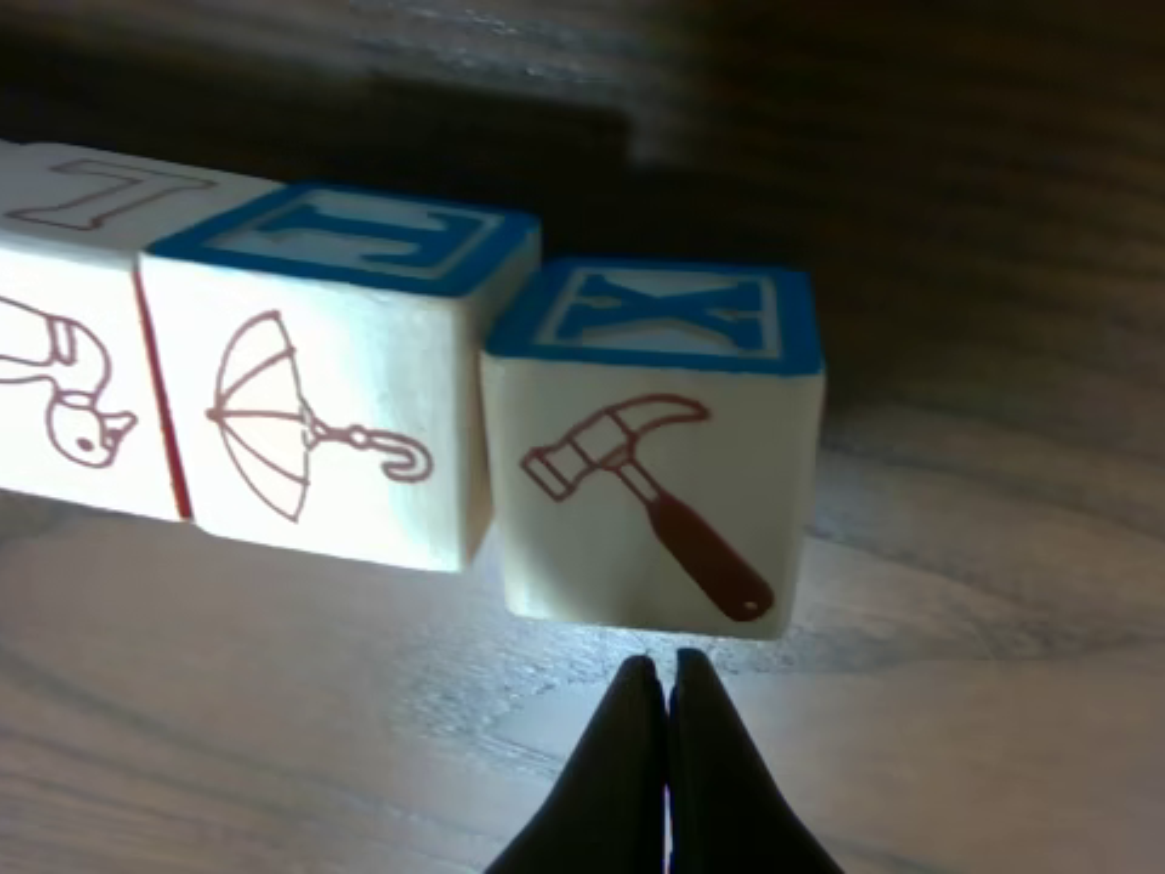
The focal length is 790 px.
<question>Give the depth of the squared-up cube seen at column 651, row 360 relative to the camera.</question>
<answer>6.8 centimetres</answer>
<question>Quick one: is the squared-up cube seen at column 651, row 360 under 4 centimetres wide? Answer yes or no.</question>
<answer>yes</answer>
